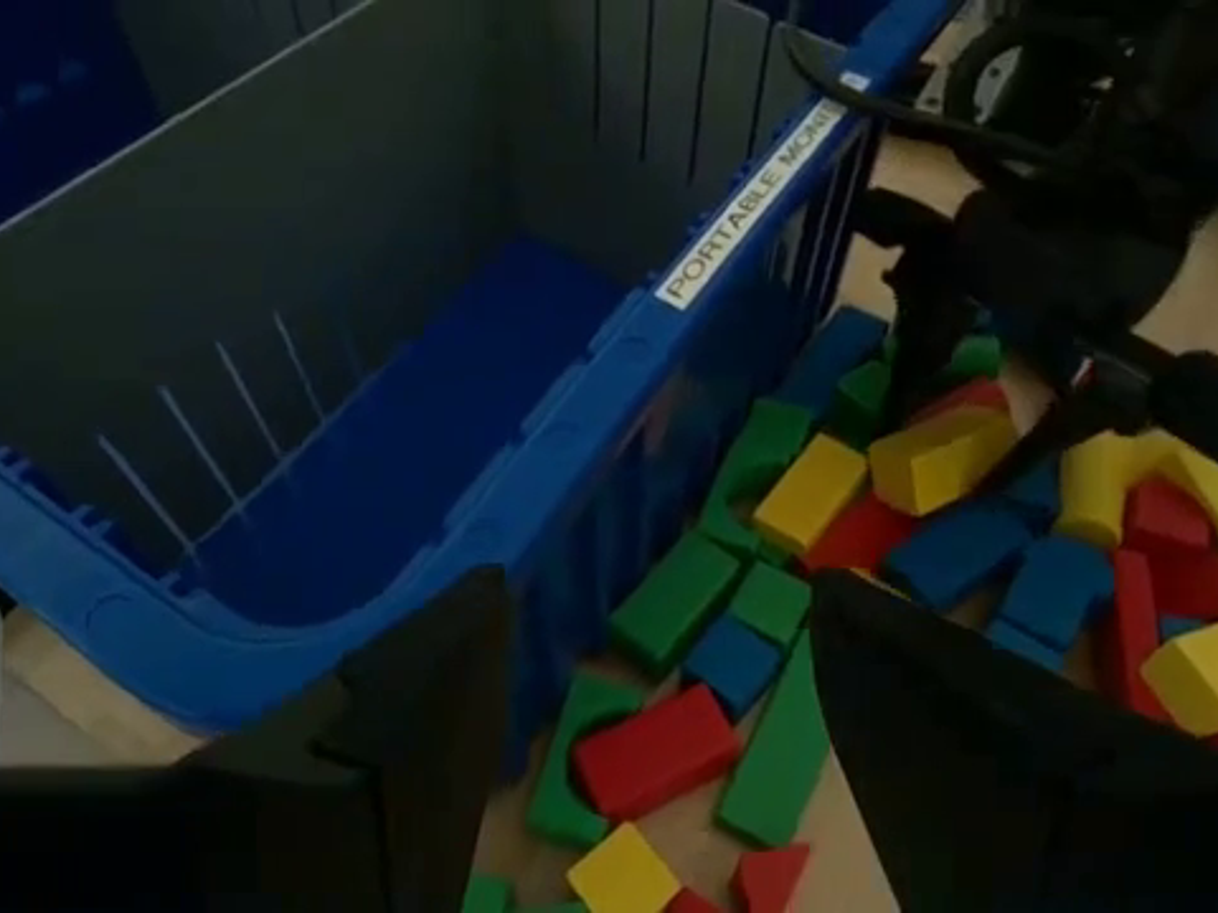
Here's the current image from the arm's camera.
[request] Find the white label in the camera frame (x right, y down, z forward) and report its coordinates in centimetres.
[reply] (3.0, -5.6, 22.7)
